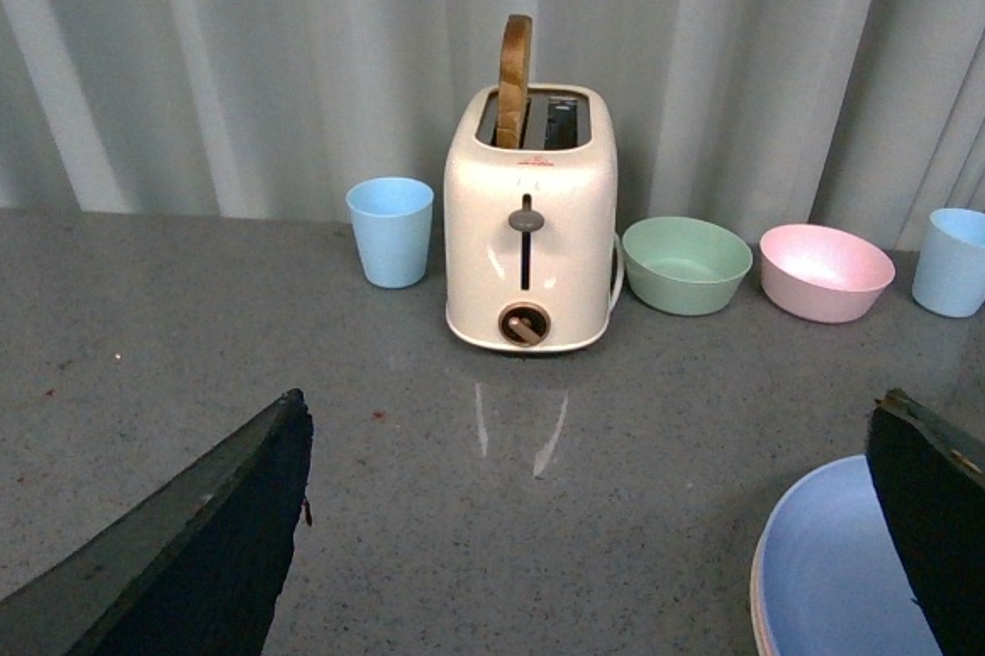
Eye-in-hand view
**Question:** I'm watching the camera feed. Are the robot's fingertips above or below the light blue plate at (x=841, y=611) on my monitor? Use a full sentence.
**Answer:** The robot's fingertips appear above the light blue plate at (x=841, y=611) in the camera image.

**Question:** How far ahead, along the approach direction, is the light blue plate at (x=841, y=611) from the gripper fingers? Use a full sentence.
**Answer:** The forward offset of the light blue plate at (x=841, y=611) from the gripper's fingertips along the gripper's axis is 14.8 cm.

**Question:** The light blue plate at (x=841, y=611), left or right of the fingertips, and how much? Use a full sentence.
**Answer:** The side-to-side move that centers the gripper on the light blue plate at (x=841, y=611) is 16.4 cm to the right.

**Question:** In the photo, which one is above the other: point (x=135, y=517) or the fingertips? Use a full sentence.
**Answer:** In the photo, the fingertips are above point (x=135, y=517).

